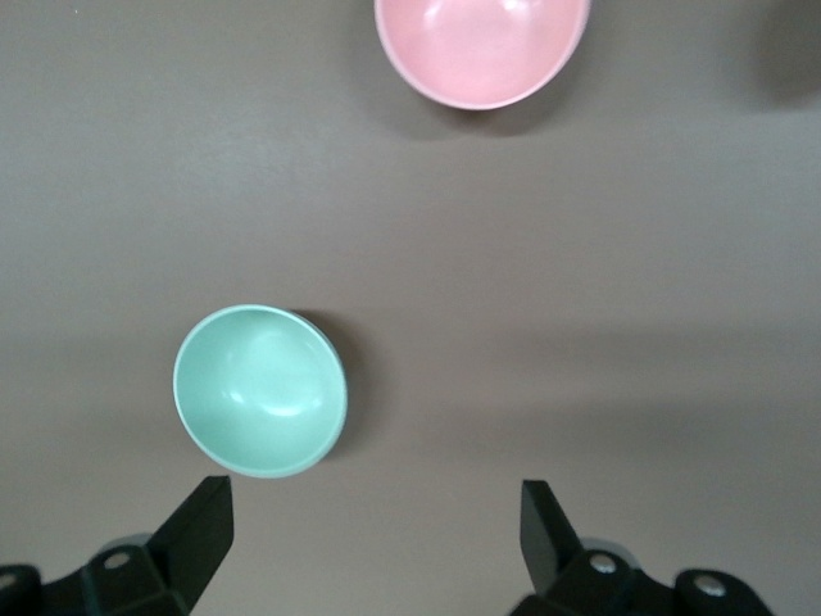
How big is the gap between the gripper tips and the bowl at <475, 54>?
320 millimetres
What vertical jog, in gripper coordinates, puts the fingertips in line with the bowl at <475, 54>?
222 millimetres up
